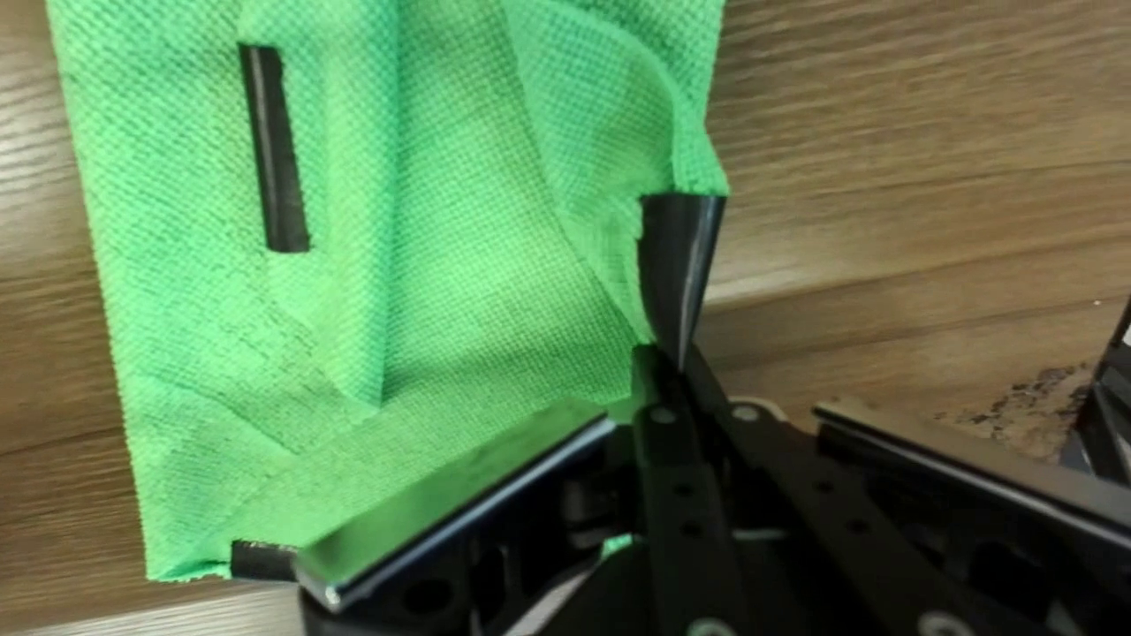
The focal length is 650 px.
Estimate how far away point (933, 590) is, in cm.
7.4
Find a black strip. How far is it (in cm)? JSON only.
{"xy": [675, 256], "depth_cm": 13.7}
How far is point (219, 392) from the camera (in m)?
0.18
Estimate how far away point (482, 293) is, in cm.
17.2
